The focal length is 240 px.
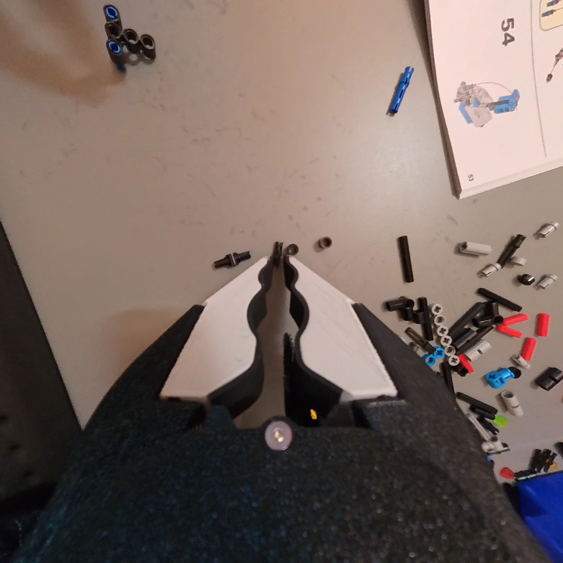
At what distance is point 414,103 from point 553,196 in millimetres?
110

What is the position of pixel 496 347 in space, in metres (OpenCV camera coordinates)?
(0.153, 0.047, 0.170)

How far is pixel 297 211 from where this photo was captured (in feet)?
0.513

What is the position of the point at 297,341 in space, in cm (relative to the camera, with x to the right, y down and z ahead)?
(0.5, 2.0, 7.9)

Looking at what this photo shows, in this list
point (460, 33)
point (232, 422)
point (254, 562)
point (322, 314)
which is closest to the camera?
point (254, 562)

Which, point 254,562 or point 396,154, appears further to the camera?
point 396,154

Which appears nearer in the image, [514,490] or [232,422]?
[232,422]

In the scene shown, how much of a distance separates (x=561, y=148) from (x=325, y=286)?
18.4 centimetres

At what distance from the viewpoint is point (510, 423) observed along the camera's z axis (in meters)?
0.178

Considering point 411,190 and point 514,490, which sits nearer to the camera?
point 411,190

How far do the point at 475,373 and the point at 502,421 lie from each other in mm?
43

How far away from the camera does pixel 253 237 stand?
158 millimetres

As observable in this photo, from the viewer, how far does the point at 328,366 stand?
2.78 inches

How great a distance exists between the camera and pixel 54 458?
16.0cm

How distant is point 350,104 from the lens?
14.8 centimetres

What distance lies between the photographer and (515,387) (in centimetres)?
17.4

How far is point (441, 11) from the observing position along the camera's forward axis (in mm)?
135

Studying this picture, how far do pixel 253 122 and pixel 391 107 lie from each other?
8.4 cm

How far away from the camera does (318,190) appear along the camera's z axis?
155 millimetres

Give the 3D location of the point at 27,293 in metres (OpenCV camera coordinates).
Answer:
(-0.168, 0.008, 0.158)

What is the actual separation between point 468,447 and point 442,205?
149 millimetres

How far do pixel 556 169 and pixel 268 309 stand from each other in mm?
207

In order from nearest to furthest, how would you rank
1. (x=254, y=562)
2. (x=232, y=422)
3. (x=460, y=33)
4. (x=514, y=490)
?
1. (x=254, y=562)
2. (x=232, y=422)
3. (x=460, y=33)
4. (x=514, y=490)
